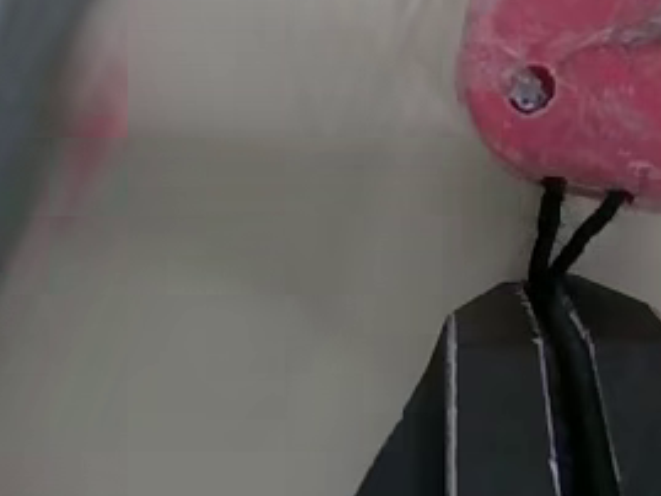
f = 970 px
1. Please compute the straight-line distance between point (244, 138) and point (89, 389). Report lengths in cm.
3.1
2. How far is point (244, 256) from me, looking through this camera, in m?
0.106
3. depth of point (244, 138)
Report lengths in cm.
10.8
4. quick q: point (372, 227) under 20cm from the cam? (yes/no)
yes
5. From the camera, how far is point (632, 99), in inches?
3.3
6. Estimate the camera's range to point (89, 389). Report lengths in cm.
10.5
